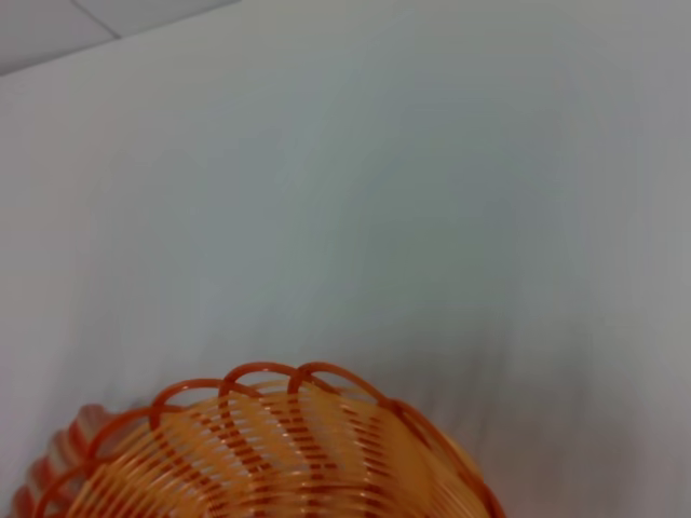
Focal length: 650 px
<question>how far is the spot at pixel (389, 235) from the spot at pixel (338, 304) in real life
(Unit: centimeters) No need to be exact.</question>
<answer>4 centimeters</answer>
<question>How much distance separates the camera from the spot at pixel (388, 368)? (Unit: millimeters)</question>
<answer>275 millimeters</answer>
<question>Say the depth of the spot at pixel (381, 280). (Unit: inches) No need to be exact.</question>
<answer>12 inches</answer>
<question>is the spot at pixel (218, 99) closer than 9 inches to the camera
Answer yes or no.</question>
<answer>No</answer>
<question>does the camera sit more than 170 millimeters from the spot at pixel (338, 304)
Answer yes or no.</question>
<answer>Yes</answer>
